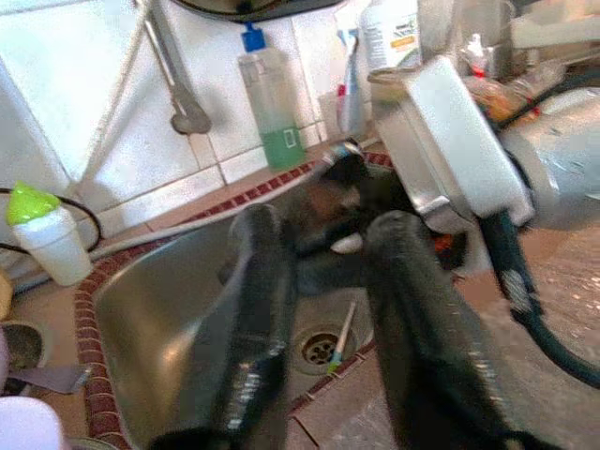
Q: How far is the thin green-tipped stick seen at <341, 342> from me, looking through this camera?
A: 17.9 inches
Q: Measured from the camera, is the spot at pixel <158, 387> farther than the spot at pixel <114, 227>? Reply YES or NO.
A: NO
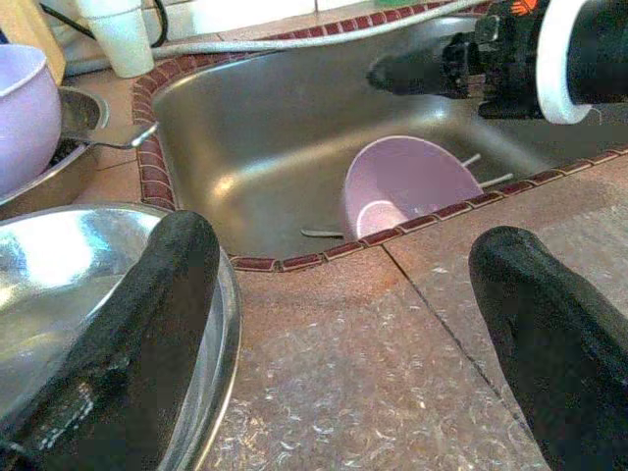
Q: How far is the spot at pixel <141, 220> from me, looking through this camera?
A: 6.3 inches
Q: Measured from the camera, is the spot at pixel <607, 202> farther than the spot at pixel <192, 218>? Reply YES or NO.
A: YES
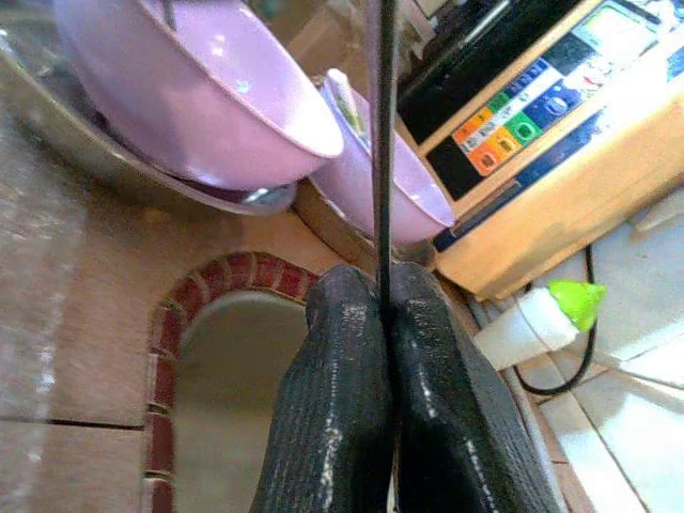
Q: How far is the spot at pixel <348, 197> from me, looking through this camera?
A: 10.7 inches
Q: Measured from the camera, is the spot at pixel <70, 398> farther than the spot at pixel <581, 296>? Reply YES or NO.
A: NO
